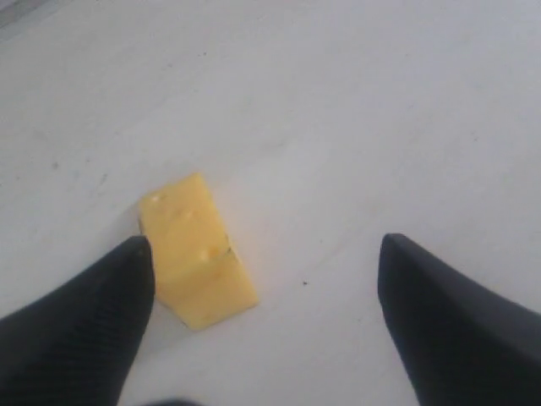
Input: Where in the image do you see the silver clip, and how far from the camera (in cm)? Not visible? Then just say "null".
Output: null
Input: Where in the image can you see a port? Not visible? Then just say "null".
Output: null
Input: What's the length of the vector from the surface at (132, 263) to the surface at (275, 178) in cm?
Output: 10.9
Input: How far apart, point to point, are the surface at (478, 162) and the surface at (36, 207) in cm?
Output: 22.7
Input: What distance separates the surface at (288, 146) from the yellow sponge located at (194, 254) in cm? Not visible? Then just say "null".
Output: 8.7
